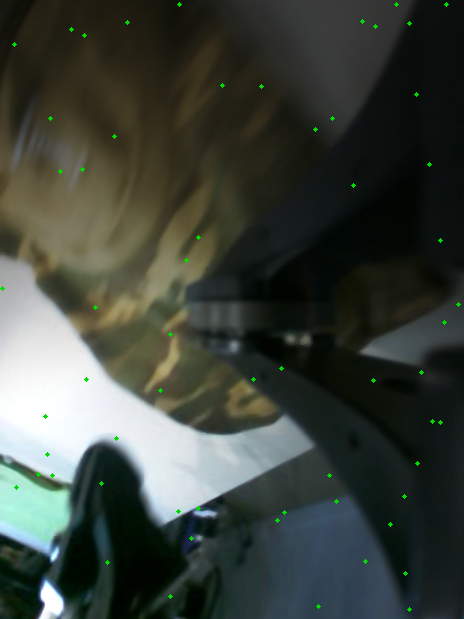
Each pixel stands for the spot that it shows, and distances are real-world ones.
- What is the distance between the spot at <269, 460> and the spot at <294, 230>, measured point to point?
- Approximately 0.313 meters.
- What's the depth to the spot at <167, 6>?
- About 0.142 meters.
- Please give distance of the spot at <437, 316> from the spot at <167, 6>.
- Best guess: 0.203 meters.
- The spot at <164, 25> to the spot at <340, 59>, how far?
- It comes to 0.074 meters.
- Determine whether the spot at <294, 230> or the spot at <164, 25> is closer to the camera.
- The spot at <294, 230> is closest.
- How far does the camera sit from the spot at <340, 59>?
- That's 0.143 meters.
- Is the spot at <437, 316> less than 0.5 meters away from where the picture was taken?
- Yes.
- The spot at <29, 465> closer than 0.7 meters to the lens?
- Yes.
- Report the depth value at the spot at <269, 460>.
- The depth is 0.340 meters.
